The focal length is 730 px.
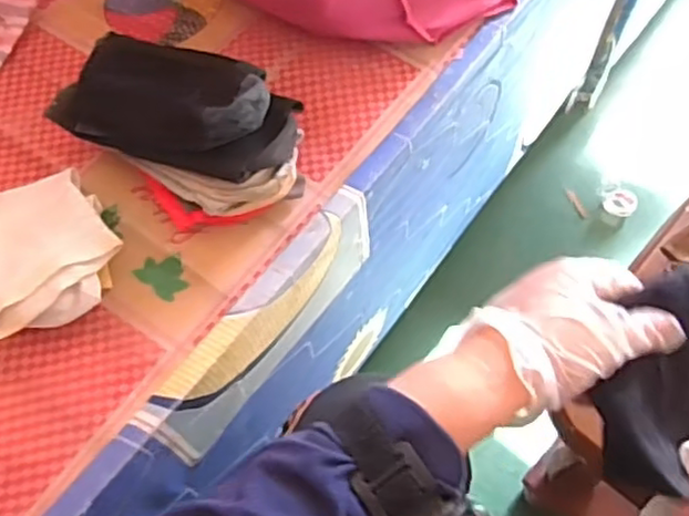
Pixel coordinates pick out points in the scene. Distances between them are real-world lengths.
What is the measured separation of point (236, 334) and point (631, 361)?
0.257 meters

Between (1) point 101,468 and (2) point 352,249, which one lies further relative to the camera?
(2) point 352,249

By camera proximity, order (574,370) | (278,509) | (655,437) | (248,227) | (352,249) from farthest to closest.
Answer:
(352,249) → (248,227) → (655,437) → (574,370) → (278,509)

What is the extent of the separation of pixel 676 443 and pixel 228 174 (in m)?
0.330

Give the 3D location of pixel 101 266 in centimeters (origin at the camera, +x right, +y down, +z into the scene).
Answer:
(-16.9, 0.6, 50.8)

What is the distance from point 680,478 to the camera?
1.403 feet

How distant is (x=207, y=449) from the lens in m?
0.569

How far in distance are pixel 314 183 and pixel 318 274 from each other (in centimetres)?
7.2

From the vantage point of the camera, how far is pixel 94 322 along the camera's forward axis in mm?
519

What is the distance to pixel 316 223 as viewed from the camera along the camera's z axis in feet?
1.808

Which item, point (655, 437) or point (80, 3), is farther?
point (80, 3)

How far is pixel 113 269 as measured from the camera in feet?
1.755

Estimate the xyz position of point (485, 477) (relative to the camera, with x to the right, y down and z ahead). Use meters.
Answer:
(0.182, 0.284, 0.948)

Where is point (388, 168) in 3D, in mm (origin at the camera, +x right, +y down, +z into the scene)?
(35, -72, 588)

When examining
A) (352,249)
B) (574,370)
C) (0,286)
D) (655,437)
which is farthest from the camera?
(352,249)

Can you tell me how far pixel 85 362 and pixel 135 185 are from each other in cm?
14.6

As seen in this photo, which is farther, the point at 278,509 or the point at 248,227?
the point at 248,227

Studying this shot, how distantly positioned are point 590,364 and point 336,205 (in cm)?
23.8

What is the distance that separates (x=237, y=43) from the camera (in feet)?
2.067

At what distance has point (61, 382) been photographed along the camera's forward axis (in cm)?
49.9

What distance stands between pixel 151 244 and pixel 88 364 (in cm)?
9.9

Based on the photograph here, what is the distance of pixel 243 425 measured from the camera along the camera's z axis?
60.5cm

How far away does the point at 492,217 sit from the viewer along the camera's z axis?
105.6 centimetres
